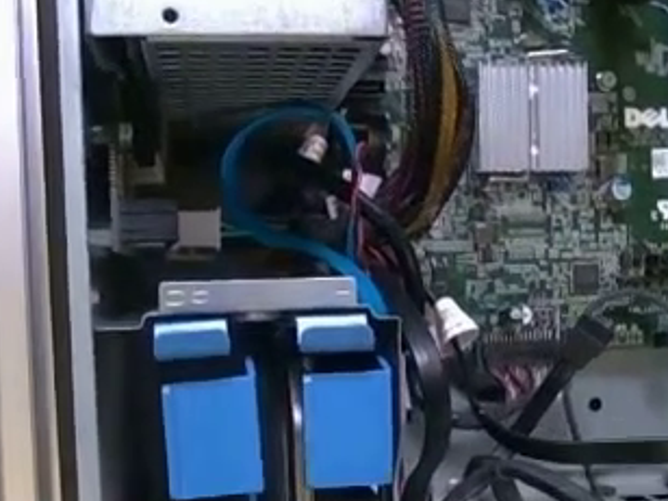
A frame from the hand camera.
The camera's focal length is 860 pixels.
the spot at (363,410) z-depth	19.1cm
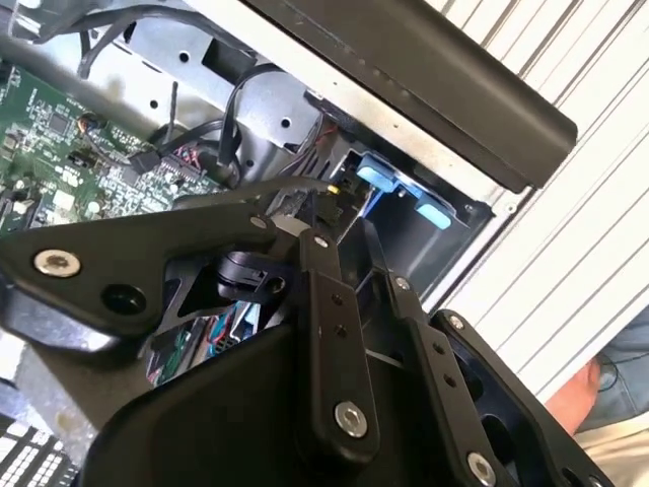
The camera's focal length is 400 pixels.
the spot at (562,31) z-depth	29.8cm
